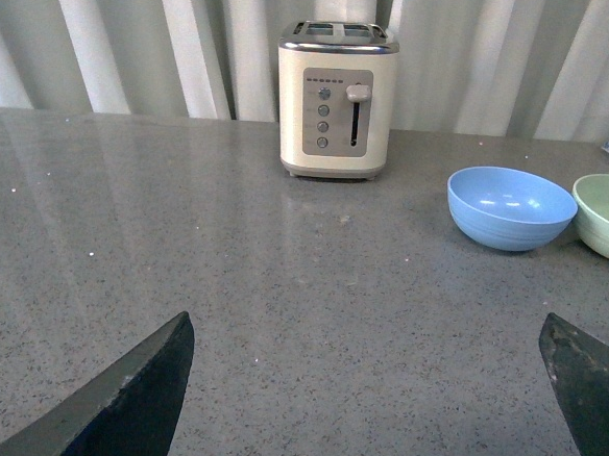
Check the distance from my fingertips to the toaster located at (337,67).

17.5 in

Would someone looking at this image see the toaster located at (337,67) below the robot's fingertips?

no

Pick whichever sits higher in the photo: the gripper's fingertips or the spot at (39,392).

the gripper's fingertips

